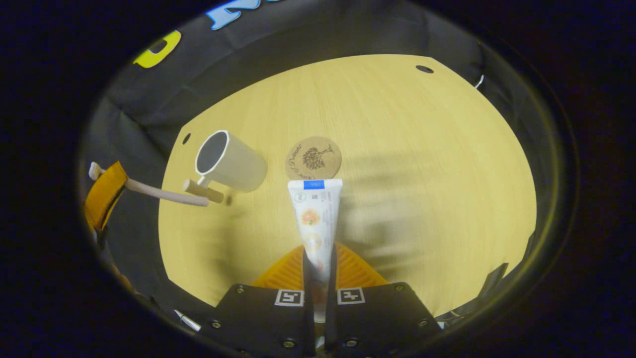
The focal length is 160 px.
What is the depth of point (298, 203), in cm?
11.6
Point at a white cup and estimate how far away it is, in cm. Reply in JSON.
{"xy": [228, 163], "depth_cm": 18.6}
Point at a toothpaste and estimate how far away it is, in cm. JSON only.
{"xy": [314, 194], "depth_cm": 11.5}
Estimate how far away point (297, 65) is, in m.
0.388
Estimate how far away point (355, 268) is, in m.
0.098
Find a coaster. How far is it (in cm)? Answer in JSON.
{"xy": [314, 157], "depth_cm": 24.9}
